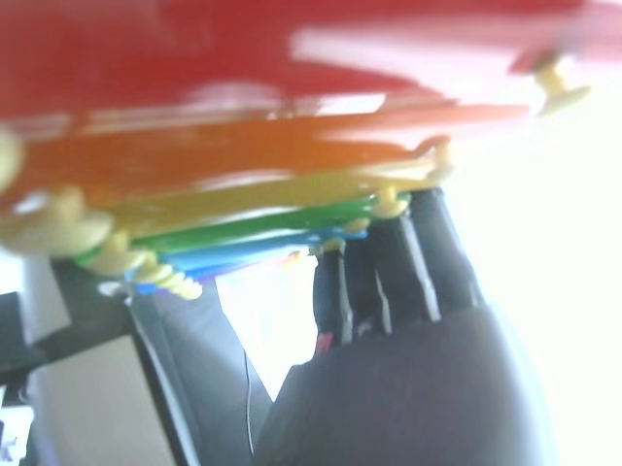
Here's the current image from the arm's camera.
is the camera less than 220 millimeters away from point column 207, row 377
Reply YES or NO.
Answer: NO
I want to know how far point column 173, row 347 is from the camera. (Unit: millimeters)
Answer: approximately 539 millimeters
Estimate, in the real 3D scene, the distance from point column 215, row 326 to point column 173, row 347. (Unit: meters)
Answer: approximately 0.08 meters
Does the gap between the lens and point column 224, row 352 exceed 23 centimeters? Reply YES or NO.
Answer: YES
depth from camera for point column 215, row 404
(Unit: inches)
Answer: approximately 20 inches
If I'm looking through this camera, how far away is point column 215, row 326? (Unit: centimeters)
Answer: approximately 55 centimeters
